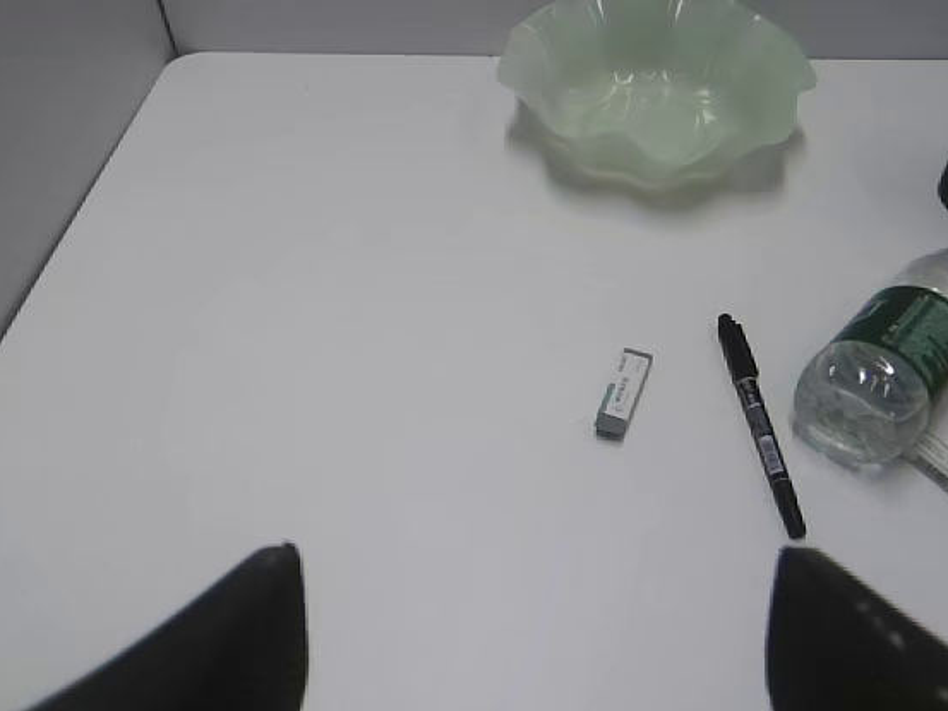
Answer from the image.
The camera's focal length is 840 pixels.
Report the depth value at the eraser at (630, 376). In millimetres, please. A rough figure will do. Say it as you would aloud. four hundred forty-six millimetres
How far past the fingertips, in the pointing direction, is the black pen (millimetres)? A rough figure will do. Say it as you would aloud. three hundred thirty-one millimetres
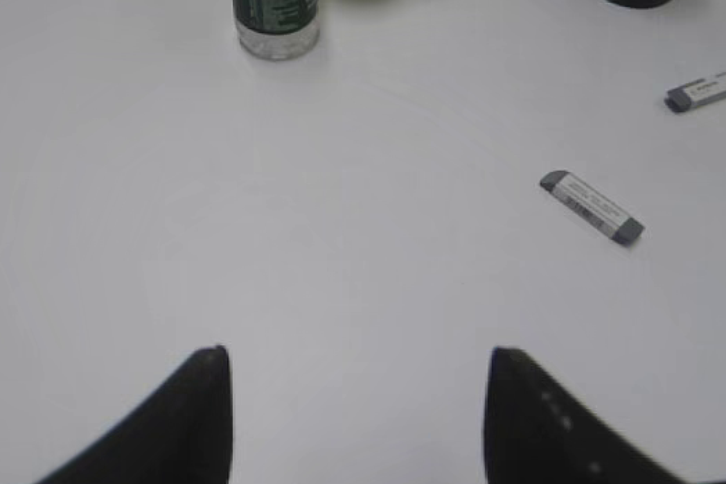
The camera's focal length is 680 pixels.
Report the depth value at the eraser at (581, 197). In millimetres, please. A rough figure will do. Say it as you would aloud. four hundred eleven millimetres
